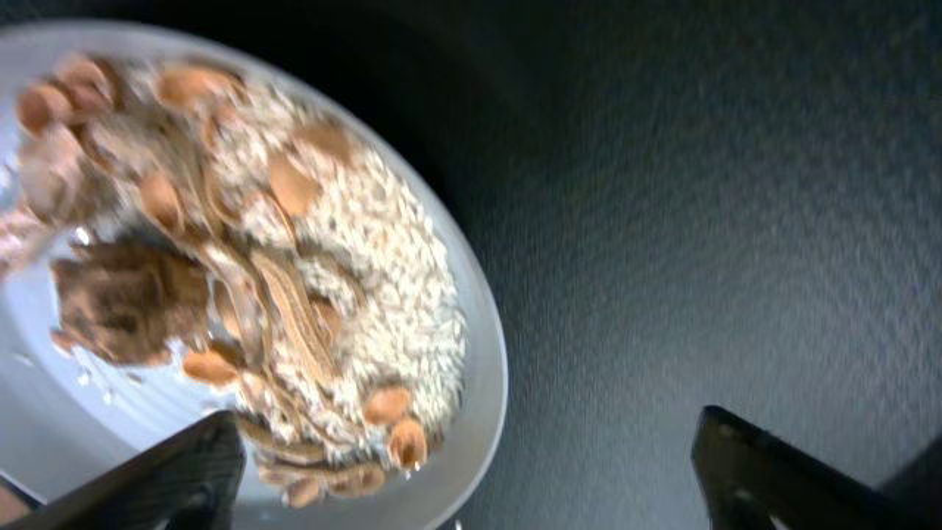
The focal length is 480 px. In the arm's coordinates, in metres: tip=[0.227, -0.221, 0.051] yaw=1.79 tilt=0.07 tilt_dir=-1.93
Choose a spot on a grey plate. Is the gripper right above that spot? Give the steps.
Grey plate: pixel (74, 426)
Going straight down, the gripper lands at: (479, 308)
Error right in the picture ≈ -0.150 m
Error up in the picture ≈ -0.058 m
Picture right, in the arm's axes = (cos(yaw), sin(yaw)) = (cos(1.79), sin(1.79)) = (-0.217, 0.976)
Picture up, in the arm's axes = (-sin(yaw), cos(yaw)) = (-0.976, -0.217)
Move = error right · picture right + error up · picture up = -0.150 · (-0.217, 0.976) + (-0.058) · (-0.976, -0.217) = (0.089, -0.134) m
Target = tip + move = (0.227, -0.221) + (0.089, -0.134) = (0.316, -0.355) m
Length of the move = √(0.089² + (-0.134)²) = 0.161 m
Lined up (within 0.02 m)? 0.161 ≥ 0.02, so no
